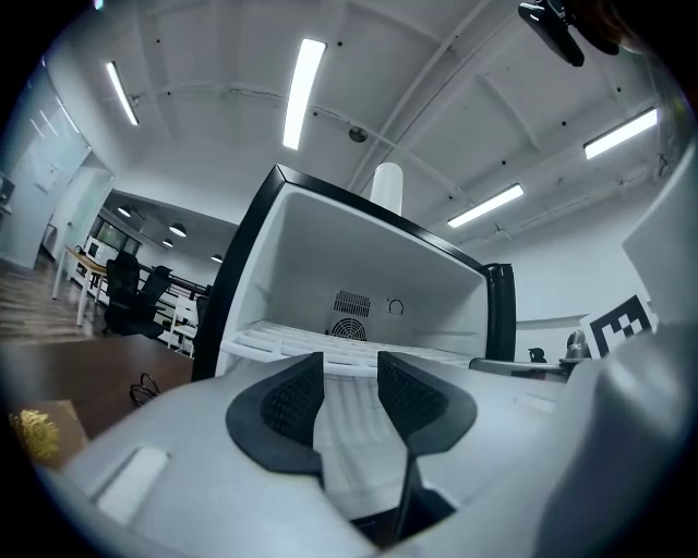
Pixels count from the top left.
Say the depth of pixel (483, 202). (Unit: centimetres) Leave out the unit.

172.1

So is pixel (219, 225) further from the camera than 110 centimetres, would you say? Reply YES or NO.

YES.

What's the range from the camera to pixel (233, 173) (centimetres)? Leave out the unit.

227.7

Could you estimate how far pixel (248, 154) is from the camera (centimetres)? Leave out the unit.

212.5

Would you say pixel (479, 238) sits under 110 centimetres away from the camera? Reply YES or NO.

NO.

